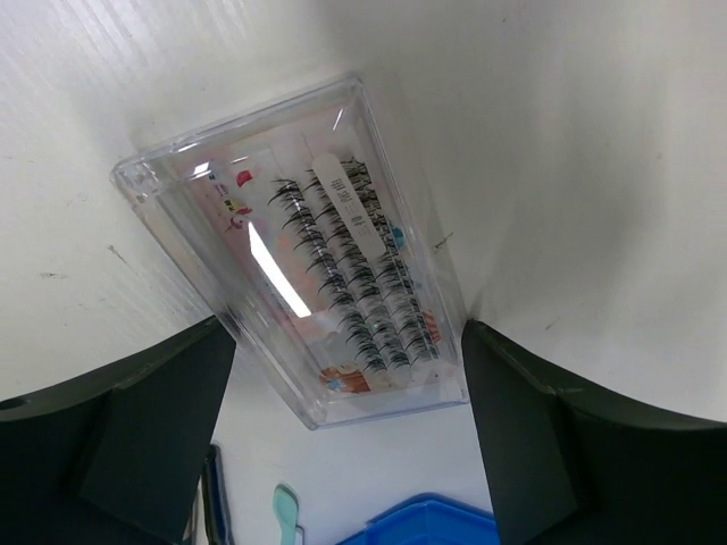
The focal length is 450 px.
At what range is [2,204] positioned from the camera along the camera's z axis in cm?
12.3

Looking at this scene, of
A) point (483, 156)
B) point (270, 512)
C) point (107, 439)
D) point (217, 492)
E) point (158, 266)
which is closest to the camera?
point (107, 439)

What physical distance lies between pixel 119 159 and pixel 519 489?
12.3 cm

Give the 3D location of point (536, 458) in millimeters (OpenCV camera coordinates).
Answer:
(33, 34, 84)

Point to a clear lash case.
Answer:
(307,273)

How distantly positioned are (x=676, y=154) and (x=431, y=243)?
0.064 meters

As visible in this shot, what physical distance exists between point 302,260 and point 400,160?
0.040 meters

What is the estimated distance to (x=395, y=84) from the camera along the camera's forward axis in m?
0.100

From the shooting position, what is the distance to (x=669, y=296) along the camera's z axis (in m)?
0.139

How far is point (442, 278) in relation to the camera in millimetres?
136

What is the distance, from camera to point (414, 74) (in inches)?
3.89

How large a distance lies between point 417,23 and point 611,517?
0.312 ft

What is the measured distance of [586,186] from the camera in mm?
115

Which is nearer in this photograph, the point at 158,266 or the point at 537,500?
the point at 537,500

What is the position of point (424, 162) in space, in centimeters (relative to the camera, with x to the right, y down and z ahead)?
(1.5, -2.9, 11.2)

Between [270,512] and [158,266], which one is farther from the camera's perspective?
[270,512]

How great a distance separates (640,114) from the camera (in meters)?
0.103

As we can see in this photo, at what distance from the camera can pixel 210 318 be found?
5.55 inches
